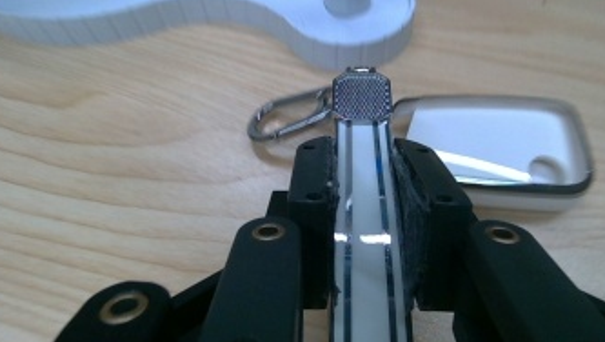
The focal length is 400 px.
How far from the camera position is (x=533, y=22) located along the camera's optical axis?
171mm

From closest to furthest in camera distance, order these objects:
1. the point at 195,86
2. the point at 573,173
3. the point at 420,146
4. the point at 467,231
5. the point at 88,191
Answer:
the point at 467,231 → the point at 420,146 → the point at 573,173 → the point at 88,191 → the point at 195,86

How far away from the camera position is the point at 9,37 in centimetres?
19.0

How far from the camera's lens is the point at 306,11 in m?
0.165

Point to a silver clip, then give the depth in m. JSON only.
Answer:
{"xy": [286, 111], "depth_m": 0.157}

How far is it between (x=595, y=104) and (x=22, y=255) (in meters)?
0.215

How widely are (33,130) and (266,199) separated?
0.099 metres

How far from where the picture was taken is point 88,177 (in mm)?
148

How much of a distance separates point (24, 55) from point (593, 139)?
24.1 centimetres

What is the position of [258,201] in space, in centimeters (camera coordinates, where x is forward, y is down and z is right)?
(13.8, 1.0, -1.5)

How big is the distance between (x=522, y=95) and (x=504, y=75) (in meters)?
0.012

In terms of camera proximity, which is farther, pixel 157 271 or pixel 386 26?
pixel 386 26

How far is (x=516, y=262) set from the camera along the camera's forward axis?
63 mm

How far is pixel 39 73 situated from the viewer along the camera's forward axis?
6.95 inches

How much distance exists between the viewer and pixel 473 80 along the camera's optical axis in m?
0.157

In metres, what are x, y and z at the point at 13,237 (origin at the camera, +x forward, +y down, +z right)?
(0.139, 0.022, -0.097)

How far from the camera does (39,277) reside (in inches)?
5.17

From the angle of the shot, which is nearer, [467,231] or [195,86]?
[467,231]
